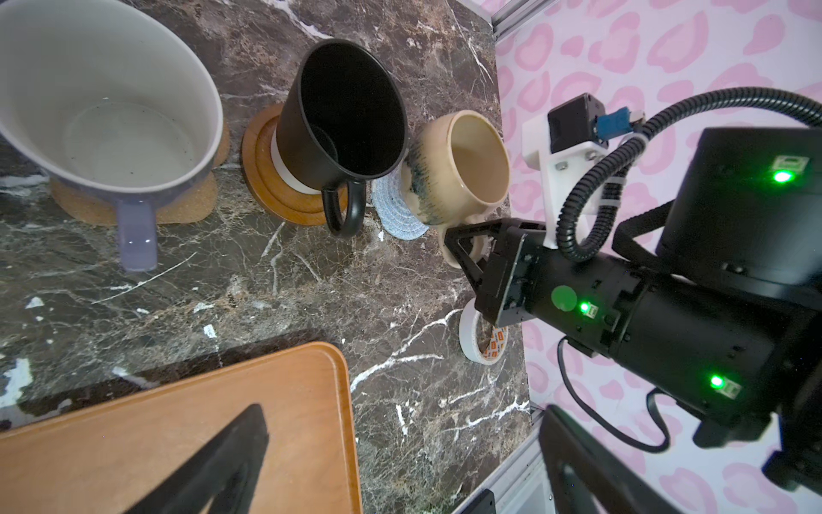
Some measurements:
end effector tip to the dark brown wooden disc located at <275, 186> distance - 9.1in
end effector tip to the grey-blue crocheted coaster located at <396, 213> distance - 10.8in
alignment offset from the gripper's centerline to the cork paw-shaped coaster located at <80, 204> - left 8.2in, up 1.2in
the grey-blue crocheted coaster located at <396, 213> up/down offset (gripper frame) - down 1.0in
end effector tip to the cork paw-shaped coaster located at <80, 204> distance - 9.6in
